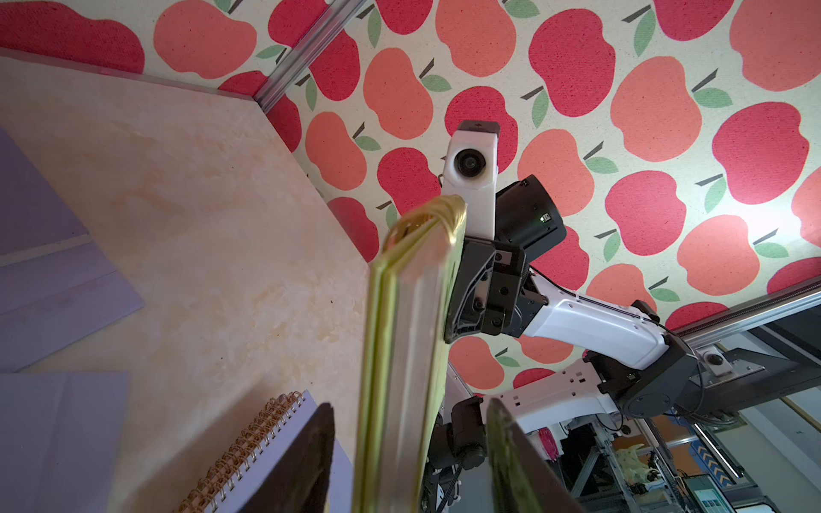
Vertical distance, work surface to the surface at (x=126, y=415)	0.000 m
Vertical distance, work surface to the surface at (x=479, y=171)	0.340 m
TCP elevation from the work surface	0.284 m
